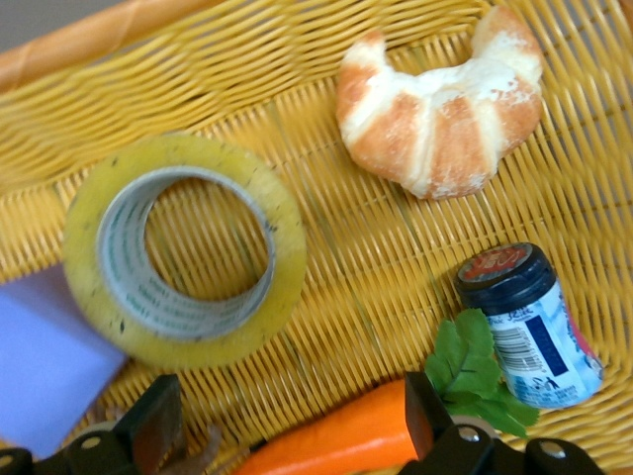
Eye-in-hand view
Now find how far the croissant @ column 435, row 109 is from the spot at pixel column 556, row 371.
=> 14.4 centimetres
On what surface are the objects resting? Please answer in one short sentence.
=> The objects are resting on a yellow woven wicker surface.
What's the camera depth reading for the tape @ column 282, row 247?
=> 17.7 centimetres
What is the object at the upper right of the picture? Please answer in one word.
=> Croissant
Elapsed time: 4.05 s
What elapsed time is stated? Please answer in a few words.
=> 4.05 s
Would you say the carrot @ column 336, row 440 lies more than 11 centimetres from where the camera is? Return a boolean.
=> true
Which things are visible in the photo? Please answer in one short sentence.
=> A croissant, a roll of tape, a small container with a black lid, a carrot and a purple-blue item are visible in a woven basket.
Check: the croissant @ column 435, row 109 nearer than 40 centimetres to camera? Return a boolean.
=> true
